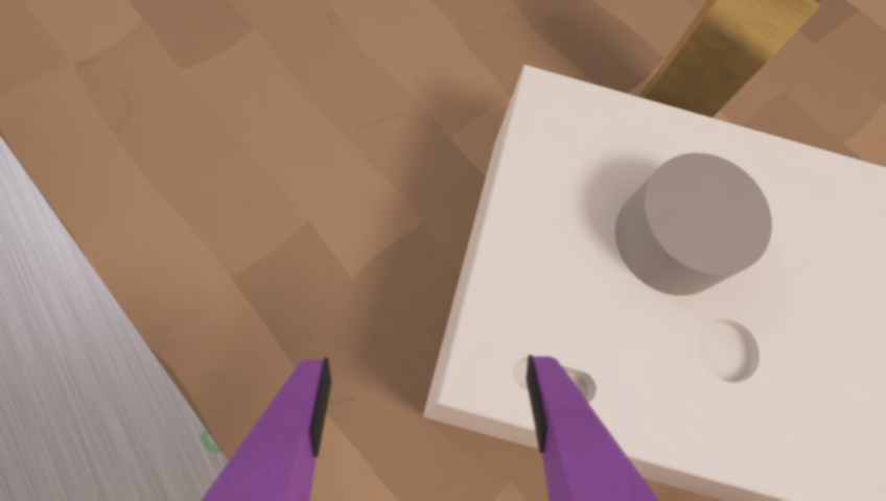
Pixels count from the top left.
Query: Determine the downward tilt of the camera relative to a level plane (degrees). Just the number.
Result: 70
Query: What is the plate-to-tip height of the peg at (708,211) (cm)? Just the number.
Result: 2.0
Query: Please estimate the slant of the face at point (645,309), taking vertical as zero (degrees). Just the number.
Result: 90
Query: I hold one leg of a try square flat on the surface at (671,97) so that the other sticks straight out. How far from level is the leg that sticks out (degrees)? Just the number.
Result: 0
